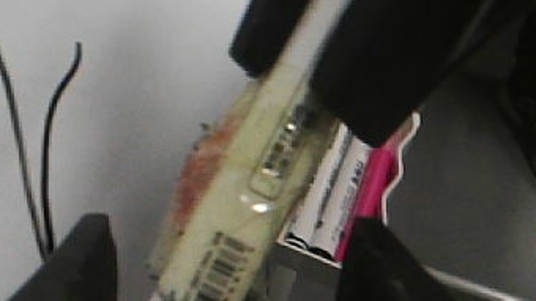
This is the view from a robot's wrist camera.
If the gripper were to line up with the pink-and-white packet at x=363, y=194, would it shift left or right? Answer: right
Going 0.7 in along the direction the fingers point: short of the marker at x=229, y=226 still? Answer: Yes.
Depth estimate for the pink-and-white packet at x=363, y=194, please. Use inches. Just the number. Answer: 19.8
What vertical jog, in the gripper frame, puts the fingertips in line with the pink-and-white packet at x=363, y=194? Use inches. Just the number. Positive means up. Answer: -7.5
